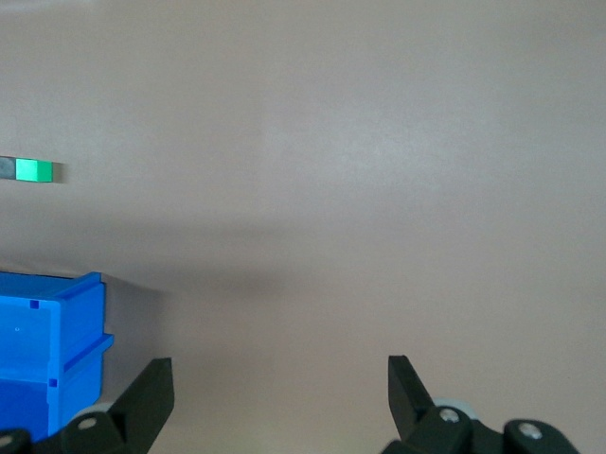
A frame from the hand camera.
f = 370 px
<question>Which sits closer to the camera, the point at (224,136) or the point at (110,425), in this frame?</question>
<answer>The point at (110,425).</answer>
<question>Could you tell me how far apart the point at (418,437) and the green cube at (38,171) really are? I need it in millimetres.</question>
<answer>723 mm.</answer>
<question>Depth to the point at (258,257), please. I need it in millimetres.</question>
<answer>650 mm.</answer>
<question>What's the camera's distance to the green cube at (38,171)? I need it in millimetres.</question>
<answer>613 mm.</answer>
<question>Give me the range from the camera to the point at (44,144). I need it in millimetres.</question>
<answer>636 mm.</answer>
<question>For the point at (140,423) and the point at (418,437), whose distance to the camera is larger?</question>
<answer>The point at (140,423).</answer>
